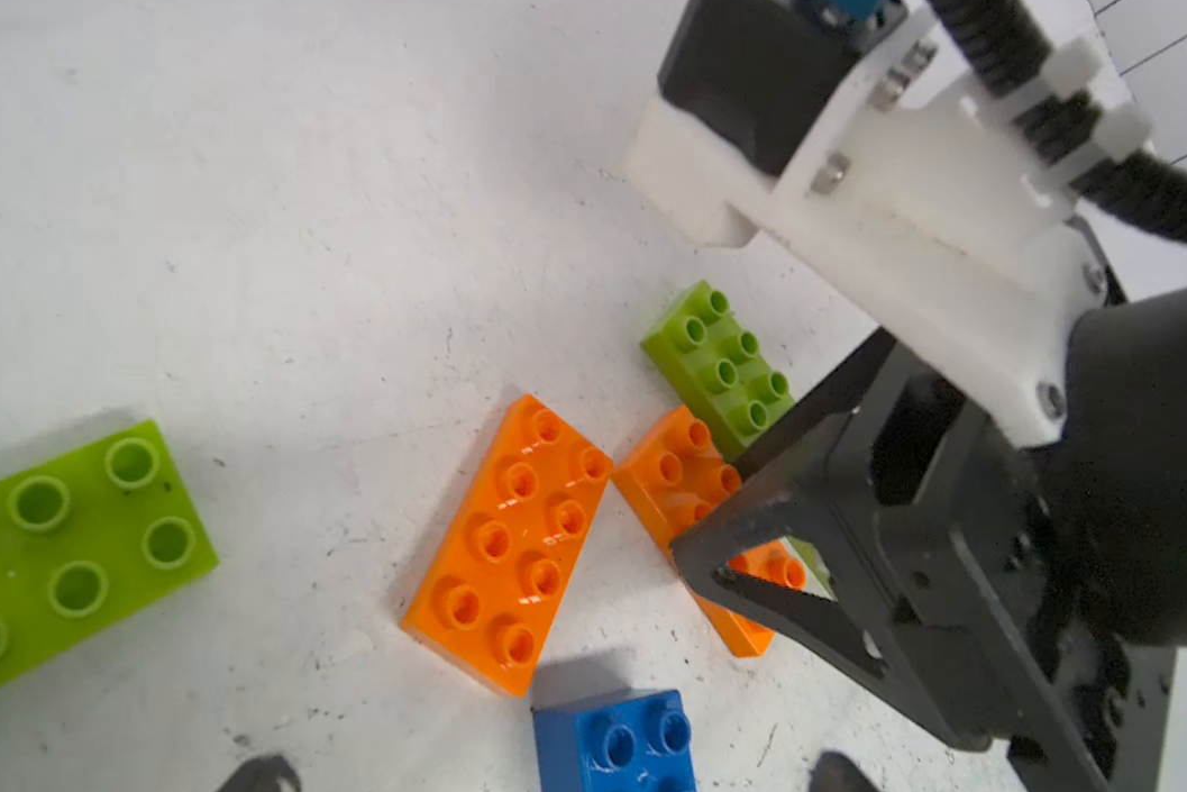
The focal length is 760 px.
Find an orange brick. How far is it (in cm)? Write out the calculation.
Position in the image: (482, 613)
Endpoints: (460, 666), (574, 433)
Apparent span = sqrt((574 - 460)^2 + (666 - 433)^2) = 259 px
Physical span ≈ 6.2 cm
Depth = focal length * physical span / apparent span = 760 * 6.2 / 259 = 18.2 cm
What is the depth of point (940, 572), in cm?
11.6
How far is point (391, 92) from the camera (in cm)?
21.7
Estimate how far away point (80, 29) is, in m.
0.18
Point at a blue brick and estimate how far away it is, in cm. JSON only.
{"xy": [617, 772], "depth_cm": 16.7}
